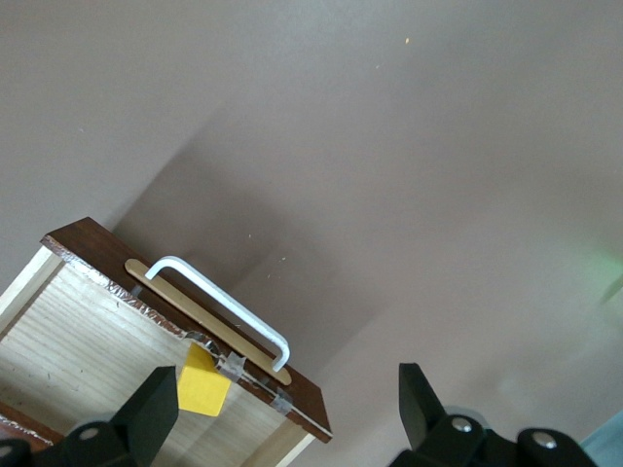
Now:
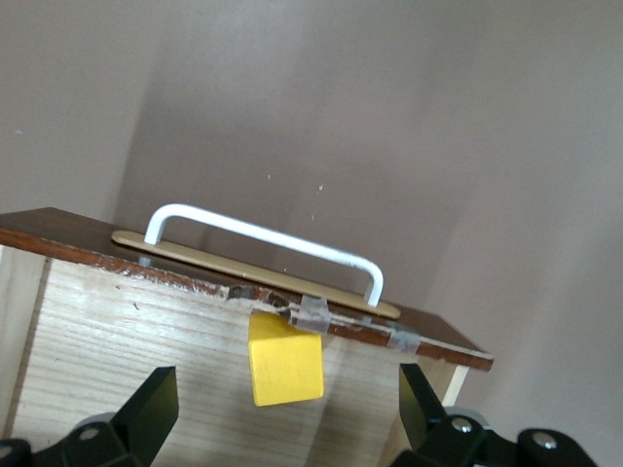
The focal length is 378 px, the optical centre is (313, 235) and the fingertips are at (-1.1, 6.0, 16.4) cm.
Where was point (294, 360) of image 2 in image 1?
[208, 387]
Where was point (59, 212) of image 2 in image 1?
[94, 225]
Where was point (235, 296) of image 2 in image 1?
[188, 337]
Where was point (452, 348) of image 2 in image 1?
[309, 421]
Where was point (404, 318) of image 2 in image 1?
[293, 385]
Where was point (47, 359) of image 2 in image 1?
[39, 315]
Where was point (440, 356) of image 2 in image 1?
[300, 423]
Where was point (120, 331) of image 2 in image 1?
[99, 316]
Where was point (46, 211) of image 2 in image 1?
[85, 223]
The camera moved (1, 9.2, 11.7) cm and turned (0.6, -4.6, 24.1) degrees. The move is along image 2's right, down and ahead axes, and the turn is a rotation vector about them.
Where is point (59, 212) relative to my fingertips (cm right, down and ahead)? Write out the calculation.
In image 1: (94, 225)
Lens distortion: small
Corrected for the turn = (94, 225) rotated by (-0.6, 4.6, -24.1) degrees = (147, 310)
Shift in y = 310 − 212 = 98 px
Pixels from centre = 310 − 235 = 75 px
Depth = (focal length × move down − pixels from centre × move ahead) ÷ shift = (378 × 9.2 − 75 × 11.7) ÷ 98 = (3477.6 − 877.5) ÷ 98 = 2600.1 ÷ 98 = 26.5 cm
Right of the camera ≈ -18.0 cm
Down from the camera ≈ -1.6 cm
Offset = (right, down, depth) − fingertips = (-18.0, -1.6, 26.5) − (-1.1, 6.0, 16.4) = (-16.9, -7.6, 10.1) cm
Between the fingers? no
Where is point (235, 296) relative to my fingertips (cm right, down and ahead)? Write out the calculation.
In image 1: (188, 337)
Lens distortion: small
Corrected for the turn = (188, 337) rotated by (-0.6, 4.6, -24.1) degrees = (272, 375)
Shift in y = 375 − 296 = 79 px
Pixels from centre = 375 − 235 = 140 px
Depth = (focal length × move down − pixels from centre × move ahead) ÷ shift = (378 × 9.2 − 140 × 11.7) ÷ 79 = (3477.6 − 1638) ÷ 79 = 1839.6 ÷ 79 = 23.3 cm
Right of the camera = (x − centre x) × depth ÷ focal length = (235 − 313) × 23.3 ÷ 378 = -4.8 cm
Down from the camera = (y − centre y) × depth ÷ focal length = (296 − 235) × 23.3 ÷ 378 = 3.8 cm
Offset = (right, down, depth) − fingertips = (-4.8, 3.8, 23.3) − (-1.1, 6.0, 16.4) = (-3.7, -2.2, 6.9) cm
Between the fingers? no
